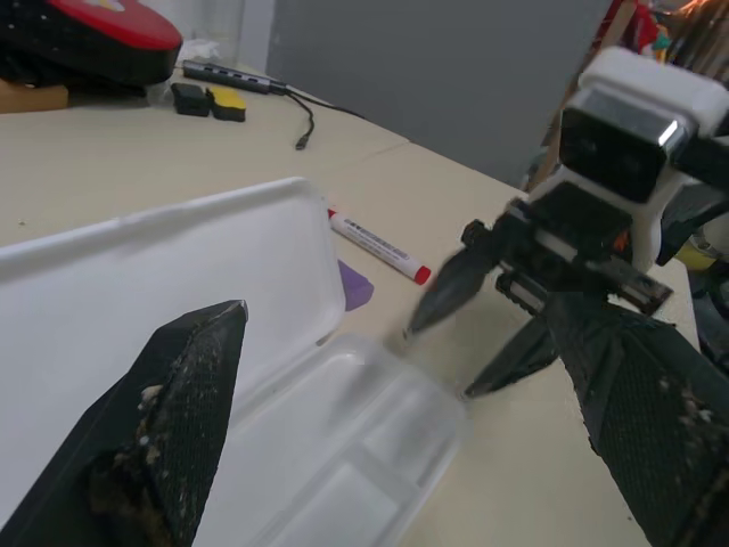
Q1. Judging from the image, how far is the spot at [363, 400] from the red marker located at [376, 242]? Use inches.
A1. 6.4 inches

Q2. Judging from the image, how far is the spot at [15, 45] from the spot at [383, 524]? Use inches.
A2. 18.9 inches

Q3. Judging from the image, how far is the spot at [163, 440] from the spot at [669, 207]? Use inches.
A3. 9.0 inches

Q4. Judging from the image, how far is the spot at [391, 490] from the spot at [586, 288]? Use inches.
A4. 4.9 inches

